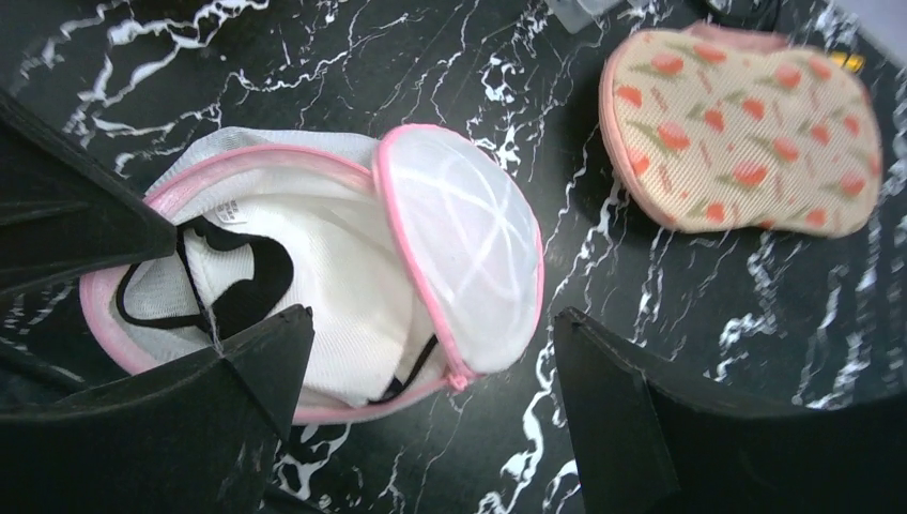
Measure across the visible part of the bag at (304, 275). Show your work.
Actual size ≈ 21.4 cm
Edges: (82, 279), (542, 271)
Size in the image = √((542 - 82)² + (279 - 271)²) = 460 px
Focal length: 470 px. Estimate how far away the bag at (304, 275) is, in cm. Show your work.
Distance = focal length × actual size / size in the image = 470 × 21.4 / 460 = 21.9 cm
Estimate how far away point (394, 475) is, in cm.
29.2
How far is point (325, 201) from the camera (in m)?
0.216
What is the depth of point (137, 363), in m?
0.169
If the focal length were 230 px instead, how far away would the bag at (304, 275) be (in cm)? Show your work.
Distance = focal length × actual size / size in the image = 230 × 21.4 / 460 = 10.7 cm
